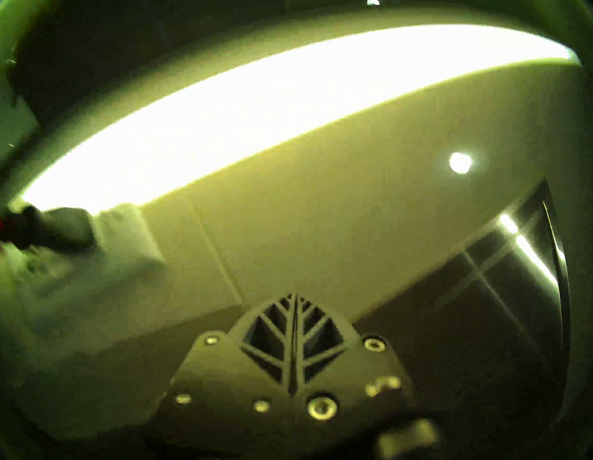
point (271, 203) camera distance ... 15.2 centimetres
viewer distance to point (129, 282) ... 12.5 centimetres
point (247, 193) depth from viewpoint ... 15.0 centimetres
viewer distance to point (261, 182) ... 15.4 centimetres
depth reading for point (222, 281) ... 13.5 centimetres
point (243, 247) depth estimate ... 14.3 centimetres
